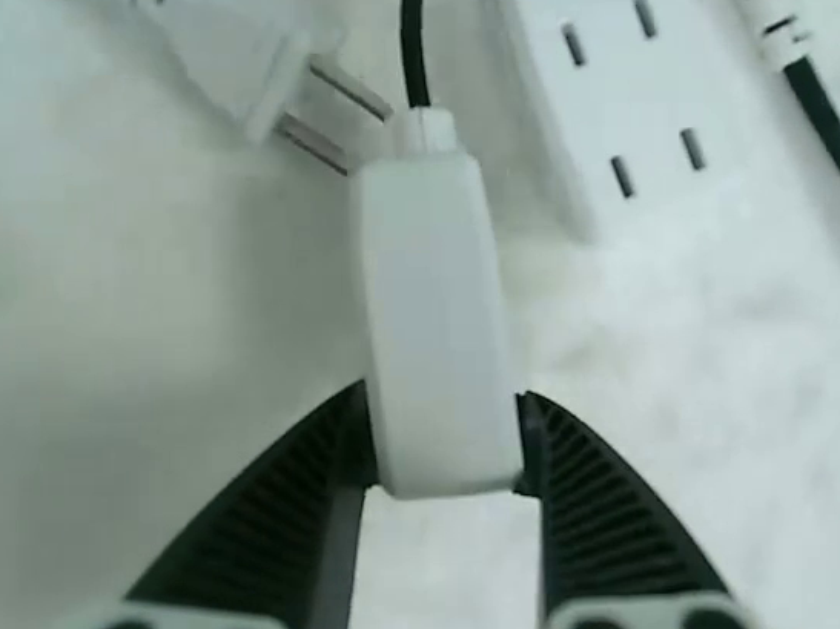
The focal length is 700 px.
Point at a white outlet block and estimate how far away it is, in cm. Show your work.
Position in the image: (427, 324)
Edges: (412, 109), (455, 496)
Span in the image = √((455 − 412)² + (496 − 109)²) = 389 px
True span ≈ 6.3 cm
Depth = focal length × true span ÷ span in the image = 700 × 6.3 ÷ 389 = 11.3 cm
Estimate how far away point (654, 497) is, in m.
0.100
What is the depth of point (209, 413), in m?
0.151
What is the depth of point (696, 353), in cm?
14.4
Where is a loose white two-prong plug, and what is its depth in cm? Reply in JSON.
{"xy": [251, 55], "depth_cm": 13.6}
